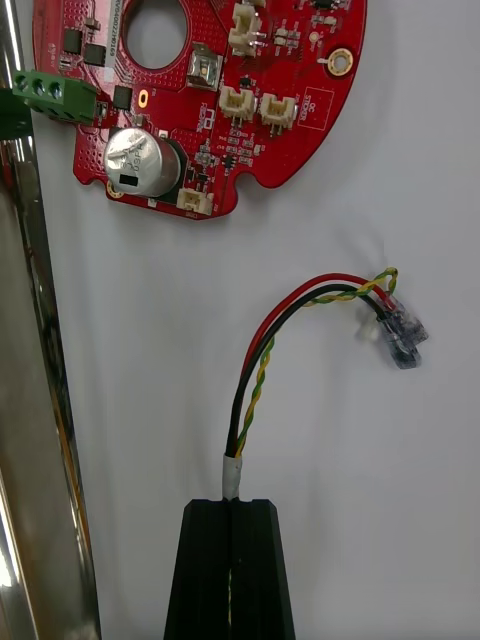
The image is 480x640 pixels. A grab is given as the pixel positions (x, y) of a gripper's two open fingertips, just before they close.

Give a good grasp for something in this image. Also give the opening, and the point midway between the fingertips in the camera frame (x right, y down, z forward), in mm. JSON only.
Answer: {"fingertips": [[152, 240], [189, 101]], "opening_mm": 38, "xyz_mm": [-17, -40, 108]}

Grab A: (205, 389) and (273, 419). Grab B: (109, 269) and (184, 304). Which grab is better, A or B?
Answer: A

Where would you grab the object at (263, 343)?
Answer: [[210, 351], [297, 395]]

